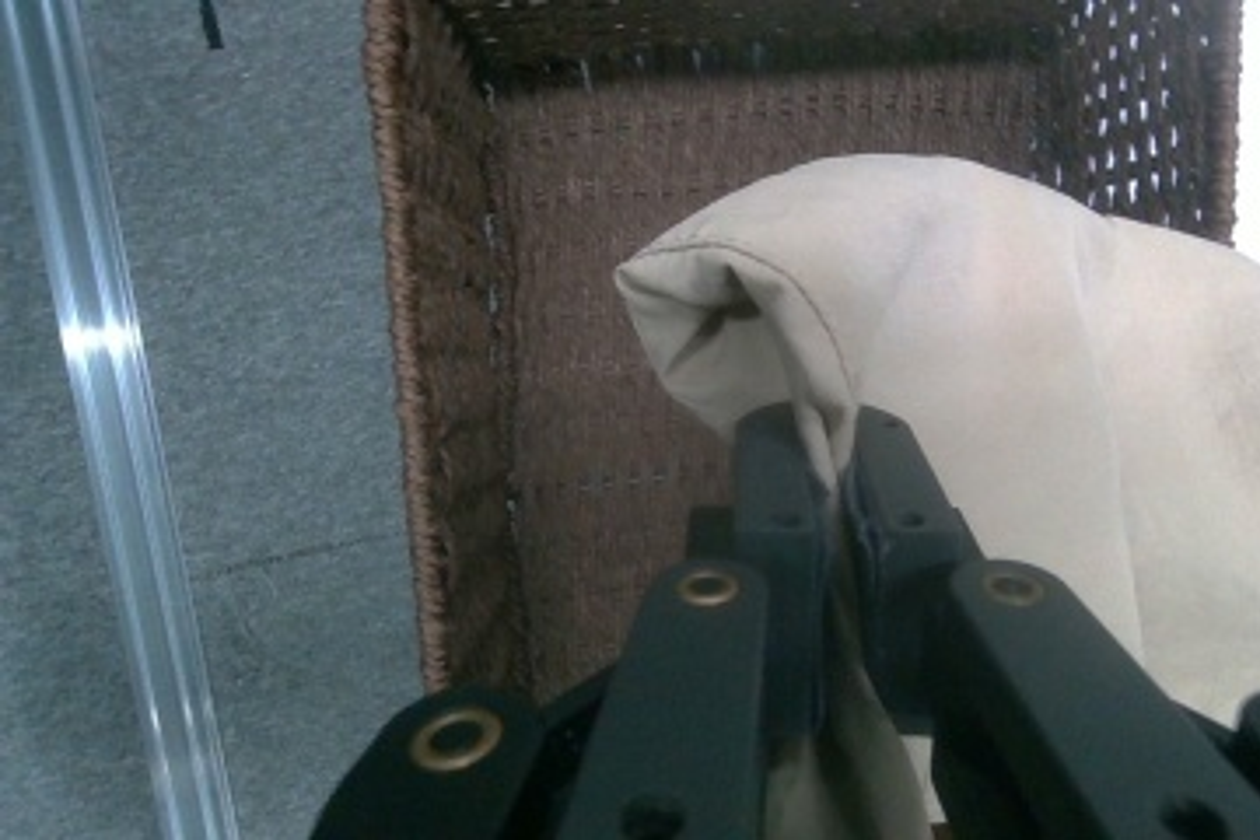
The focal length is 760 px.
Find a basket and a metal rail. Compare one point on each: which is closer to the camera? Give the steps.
Basket: at (435, 351), depth: about 23.5 cm
Metal rail: at (106, 435), depth: about 94.8 cm
Comparison: 23.5 < 94.8
Answer: basket
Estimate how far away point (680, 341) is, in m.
0.13
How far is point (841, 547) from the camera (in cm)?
9.2
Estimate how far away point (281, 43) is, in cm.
92.2
